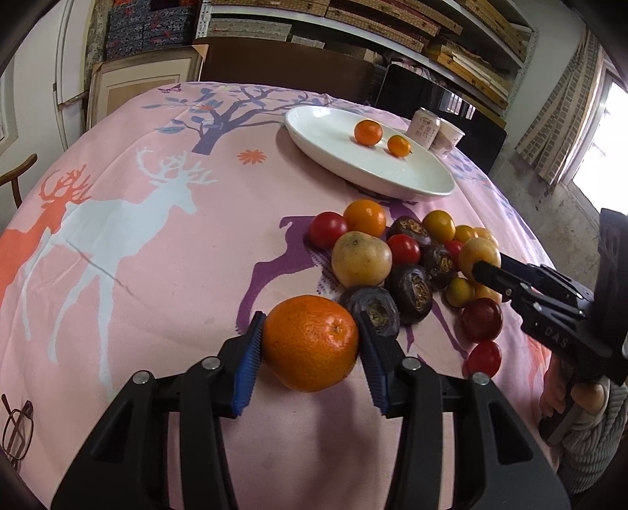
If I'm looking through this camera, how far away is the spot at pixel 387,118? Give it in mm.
about 557 mm
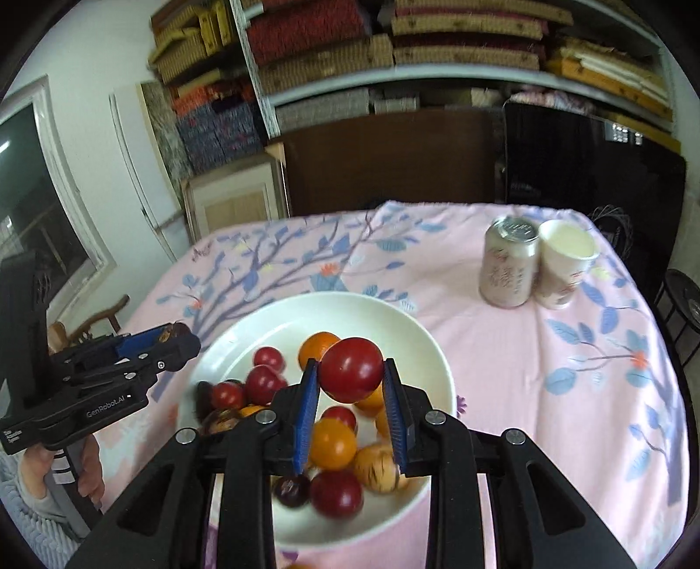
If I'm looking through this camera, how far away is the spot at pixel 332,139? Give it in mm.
about 915 mm
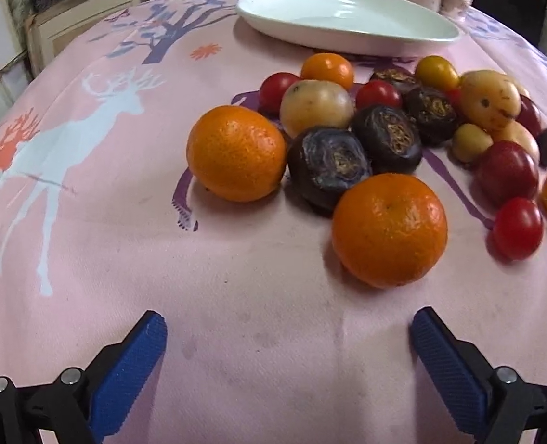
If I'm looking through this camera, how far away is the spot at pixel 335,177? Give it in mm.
about 127 mm
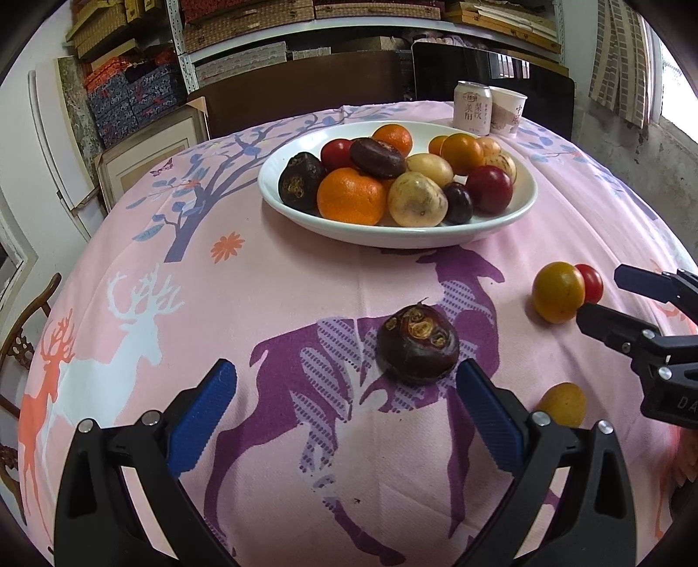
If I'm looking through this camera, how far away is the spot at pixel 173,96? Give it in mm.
about 791 mm
